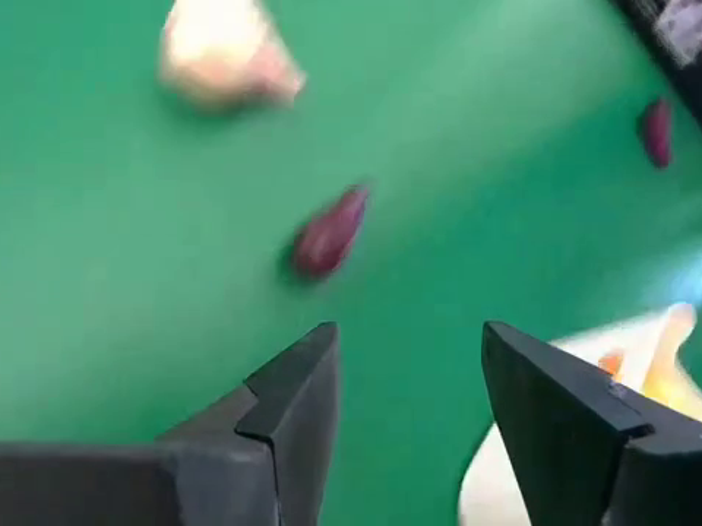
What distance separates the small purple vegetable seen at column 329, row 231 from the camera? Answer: 20.9 cm
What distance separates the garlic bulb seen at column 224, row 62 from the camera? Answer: 19.9 cm
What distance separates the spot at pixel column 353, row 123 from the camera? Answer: 25.7 cm
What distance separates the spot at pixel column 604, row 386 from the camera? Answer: 7.1 cm
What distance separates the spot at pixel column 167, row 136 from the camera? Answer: 20.8 cm
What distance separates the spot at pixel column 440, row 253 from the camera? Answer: 26.2 cm
